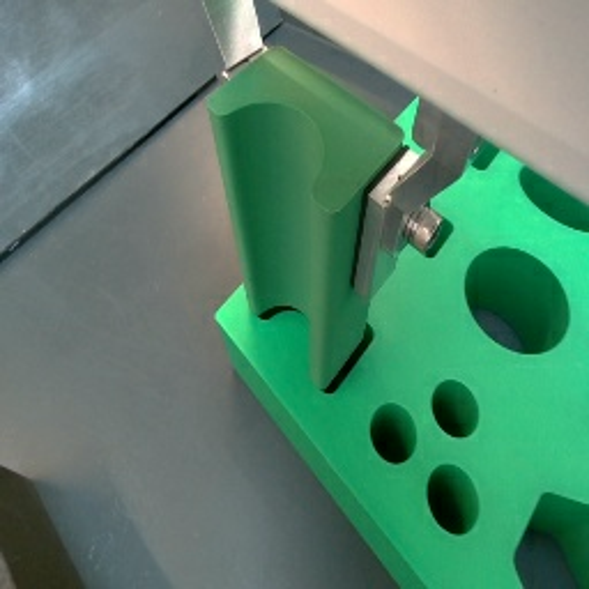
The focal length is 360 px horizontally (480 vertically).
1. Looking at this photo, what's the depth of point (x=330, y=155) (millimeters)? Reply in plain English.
The distance from the camera to point (x=330, y=155) is 110 millimetres.
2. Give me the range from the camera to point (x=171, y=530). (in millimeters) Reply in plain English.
Point (x=171, y=530) appears at a camera distance of 205 millimetres.
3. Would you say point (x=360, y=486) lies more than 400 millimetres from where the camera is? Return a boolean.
False
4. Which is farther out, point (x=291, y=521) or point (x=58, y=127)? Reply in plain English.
Checking point (x=291, y=521) against point (x=58, y=127), the farther from the camera turns out to be point (x=58, y=127).
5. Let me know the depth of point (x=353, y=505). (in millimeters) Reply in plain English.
The distance from the camera to point (x=353, y=505) is 172 millimetres.
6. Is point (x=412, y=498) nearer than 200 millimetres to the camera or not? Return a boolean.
True
